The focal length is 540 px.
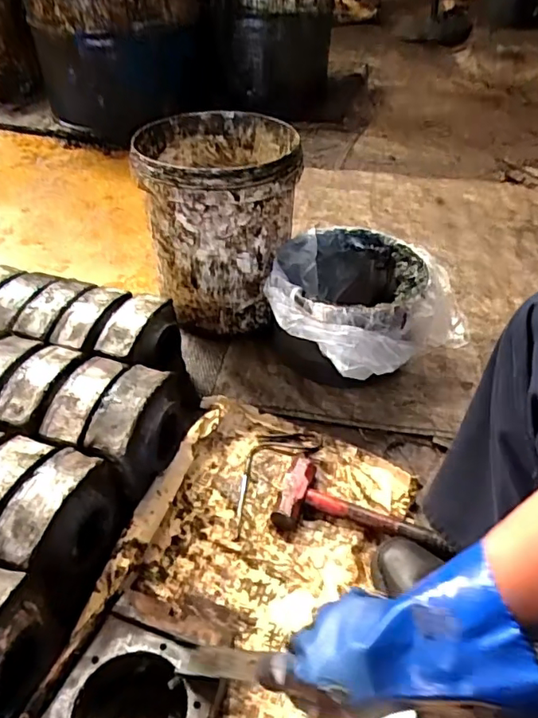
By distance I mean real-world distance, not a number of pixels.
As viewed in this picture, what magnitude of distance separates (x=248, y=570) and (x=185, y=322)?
49.4 centimetres

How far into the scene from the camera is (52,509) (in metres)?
0.612

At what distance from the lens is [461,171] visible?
4.739 feet

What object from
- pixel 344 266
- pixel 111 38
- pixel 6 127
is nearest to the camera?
pixel 344 266

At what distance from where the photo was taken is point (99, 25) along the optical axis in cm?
145.9

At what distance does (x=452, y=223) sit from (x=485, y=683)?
3.793 ft

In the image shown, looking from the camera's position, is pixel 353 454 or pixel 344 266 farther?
pixel 344 266

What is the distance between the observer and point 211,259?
93.6 centimetres

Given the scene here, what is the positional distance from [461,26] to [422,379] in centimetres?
140.1

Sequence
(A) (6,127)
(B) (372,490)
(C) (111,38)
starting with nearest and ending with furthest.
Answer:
(B) (372,490)
(C) (111,38)
(A) (6,127)

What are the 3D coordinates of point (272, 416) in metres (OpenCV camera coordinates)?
(0.006, 0.097, 0.910)

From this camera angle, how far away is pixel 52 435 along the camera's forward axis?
711mm

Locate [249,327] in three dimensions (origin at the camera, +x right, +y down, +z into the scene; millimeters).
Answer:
(-38, -62, 1055)

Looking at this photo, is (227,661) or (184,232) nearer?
(227,661)

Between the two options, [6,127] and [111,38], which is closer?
[111,38]

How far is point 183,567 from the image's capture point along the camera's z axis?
0.743 metres

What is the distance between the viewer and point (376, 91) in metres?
1.771

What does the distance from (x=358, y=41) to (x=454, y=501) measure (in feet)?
6.003

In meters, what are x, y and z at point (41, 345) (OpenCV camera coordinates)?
(-0.348, -0.020, 0.824)

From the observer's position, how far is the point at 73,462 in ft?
2.202

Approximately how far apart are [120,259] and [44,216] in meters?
0.294

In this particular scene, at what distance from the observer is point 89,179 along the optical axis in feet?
4.754

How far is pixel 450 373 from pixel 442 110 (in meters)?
1.124
